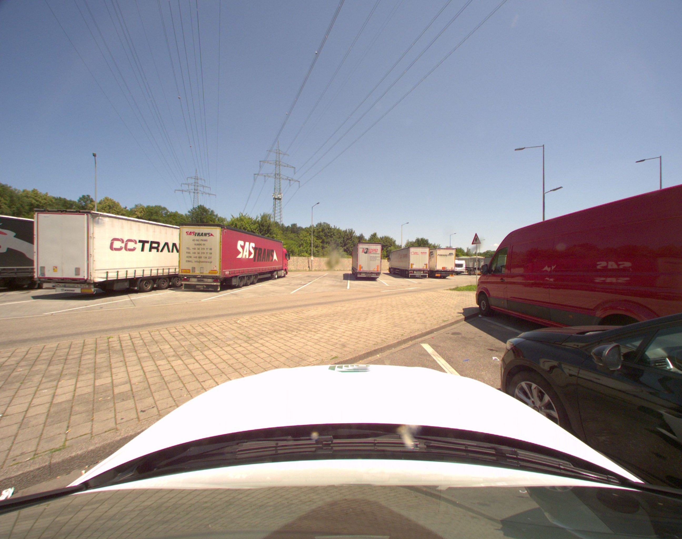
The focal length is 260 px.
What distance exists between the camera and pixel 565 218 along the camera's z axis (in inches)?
193

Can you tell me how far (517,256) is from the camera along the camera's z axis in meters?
6.29

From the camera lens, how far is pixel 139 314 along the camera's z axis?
8.67 m

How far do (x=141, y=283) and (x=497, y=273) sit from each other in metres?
17.2

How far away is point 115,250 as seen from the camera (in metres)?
12.6

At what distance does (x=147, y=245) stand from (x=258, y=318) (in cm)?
1204

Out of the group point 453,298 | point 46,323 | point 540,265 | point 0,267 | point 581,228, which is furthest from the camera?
point 0,267

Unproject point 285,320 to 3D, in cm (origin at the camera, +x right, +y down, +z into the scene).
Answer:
(-157, 137, 669)

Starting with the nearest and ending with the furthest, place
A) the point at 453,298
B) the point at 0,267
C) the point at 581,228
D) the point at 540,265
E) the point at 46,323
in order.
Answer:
the point at 581,228 → the point at 540,265 → the point at 46,323 → the point at 453,298 → the point at 0,267

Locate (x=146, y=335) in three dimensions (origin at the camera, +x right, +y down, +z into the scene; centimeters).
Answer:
(-411, 136, 525)

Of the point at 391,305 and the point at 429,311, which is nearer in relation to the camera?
the point at 429,311

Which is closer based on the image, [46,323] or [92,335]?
[92,335]

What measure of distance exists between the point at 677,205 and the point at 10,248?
24.2 meters

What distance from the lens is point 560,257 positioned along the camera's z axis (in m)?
4.89

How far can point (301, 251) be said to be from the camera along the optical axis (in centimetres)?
5067

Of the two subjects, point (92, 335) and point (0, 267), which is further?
point (0, 267)

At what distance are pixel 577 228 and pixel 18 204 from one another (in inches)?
4694

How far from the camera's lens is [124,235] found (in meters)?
13.1

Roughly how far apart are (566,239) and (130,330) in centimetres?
973

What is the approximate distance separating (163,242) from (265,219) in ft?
102

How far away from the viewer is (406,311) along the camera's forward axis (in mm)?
8178

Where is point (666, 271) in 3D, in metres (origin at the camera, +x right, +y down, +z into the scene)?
(3.95, 0.04, 3.14)

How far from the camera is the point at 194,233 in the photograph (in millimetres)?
15022
